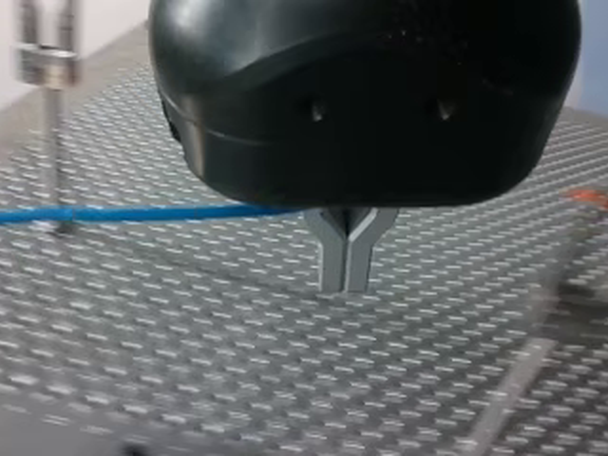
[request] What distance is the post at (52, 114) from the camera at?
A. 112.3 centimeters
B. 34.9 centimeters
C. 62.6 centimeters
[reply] B.
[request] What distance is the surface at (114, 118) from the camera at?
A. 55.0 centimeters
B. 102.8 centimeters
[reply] A.
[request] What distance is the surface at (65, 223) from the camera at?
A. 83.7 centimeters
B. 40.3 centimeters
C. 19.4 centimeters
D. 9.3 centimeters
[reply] B.
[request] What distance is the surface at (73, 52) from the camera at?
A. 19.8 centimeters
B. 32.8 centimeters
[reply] B.
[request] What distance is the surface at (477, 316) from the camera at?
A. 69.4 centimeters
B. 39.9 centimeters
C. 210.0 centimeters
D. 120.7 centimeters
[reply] B.
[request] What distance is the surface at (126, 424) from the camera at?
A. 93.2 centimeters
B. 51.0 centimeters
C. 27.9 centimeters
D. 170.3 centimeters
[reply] C.
